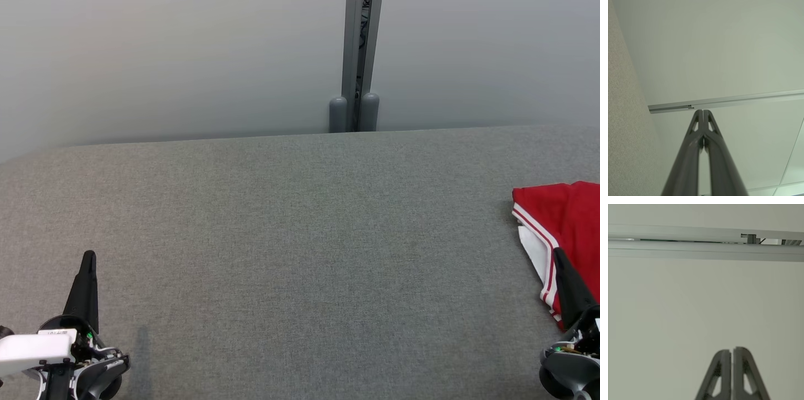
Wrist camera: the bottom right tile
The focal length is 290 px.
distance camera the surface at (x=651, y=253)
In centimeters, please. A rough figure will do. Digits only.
71
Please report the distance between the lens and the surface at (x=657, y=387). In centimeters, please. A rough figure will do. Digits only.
85
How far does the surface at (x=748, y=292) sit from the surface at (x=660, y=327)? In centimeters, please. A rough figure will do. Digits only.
25
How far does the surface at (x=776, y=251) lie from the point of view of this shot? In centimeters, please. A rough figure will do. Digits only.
68
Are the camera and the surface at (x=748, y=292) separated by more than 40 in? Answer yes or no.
No.
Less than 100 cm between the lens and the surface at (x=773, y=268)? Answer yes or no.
Yes.
